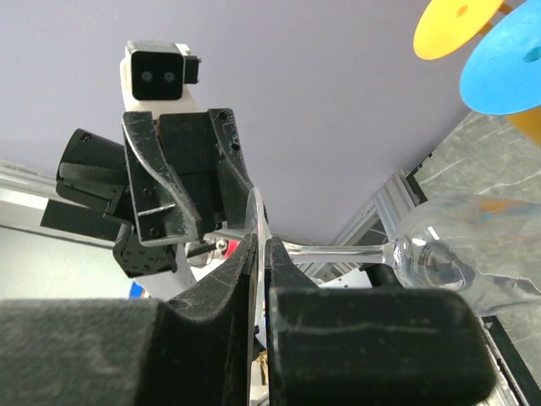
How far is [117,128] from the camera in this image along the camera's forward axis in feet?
2.031

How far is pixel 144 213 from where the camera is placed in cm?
23.8

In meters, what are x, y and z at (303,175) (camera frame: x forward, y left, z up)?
(0.738, -0.060, 0.056)

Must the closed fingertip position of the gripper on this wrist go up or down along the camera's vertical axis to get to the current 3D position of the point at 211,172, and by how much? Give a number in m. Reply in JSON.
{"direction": "up", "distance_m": 0.040}

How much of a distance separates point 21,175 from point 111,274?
2.760 metres

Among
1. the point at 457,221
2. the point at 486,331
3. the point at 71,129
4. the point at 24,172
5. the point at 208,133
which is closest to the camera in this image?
the point at 457,221

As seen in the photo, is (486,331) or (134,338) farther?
(486,331)

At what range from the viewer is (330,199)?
0.798 m

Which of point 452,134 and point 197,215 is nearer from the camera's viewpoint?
point 197,215

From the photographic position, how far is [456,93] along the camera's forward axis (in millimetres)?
622

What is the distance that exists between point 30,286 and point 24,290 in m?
0.047

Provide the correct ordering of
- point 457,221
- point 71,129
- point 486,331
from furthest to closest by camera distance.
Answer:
point 71,129, point 486,331, point 457,221

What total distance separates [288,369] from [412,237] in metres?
0.164

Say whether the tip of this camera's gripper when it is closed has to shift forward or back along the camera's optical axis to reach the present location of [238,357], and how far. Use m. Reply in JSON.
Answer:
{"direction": "back", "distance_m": 0.090}

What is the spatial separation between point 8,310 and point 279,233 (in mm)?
846

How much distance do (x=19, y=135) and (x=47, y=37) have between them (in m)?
0.216

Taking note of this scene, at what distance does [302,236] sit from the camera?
34.95 inches

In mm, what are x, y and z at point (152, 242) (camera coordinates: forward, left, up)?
(236, 89, -30)

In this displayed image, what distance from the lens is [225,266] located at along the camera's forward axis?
103mm

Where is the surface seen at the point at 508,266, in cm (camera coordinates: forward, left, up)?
(16.2, -11.4, -3.3)

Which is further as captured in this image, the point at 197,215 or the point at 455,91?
the point at 455,91

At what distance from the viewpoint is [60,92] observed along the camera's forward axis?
1.844 ft

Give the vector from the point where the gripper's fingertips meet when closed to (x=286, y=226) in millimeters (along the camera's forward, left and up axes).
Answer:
(705, -29, -49)

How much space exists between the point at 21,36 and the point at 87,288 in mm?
2905

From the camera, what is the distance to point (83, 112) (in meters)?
0.592

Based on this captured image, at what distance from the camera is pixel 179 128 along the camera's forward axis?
0.271 metres

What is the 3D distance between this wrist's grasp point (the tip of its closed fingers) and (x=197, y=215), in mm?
68
